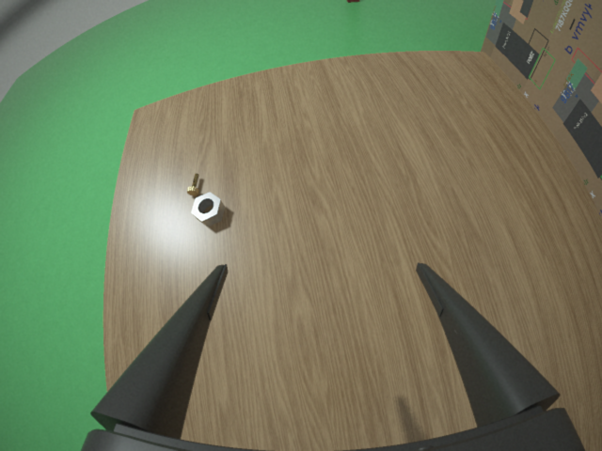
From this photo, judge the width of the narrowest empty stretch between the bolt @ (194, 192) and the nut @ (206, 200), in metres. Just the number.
0.015
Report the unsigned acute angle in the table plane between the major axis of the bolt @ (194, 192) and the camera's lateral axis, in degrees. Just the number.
89
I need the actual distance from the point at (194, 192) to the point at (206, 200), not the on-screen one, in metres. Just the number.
0.026
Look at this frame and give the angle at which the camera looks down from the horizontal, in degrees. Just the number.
64
